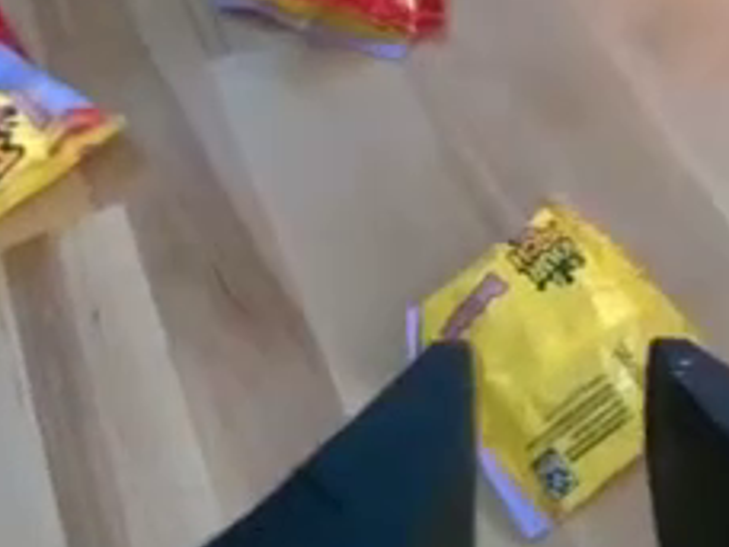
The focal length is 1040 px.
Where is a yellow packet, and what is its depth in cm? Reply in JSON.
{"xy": [561, 311], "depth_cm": 29.9}
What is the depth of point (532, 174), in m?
0.352
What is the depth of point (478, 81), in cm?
37.6
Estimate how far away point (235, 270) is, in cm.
34.1
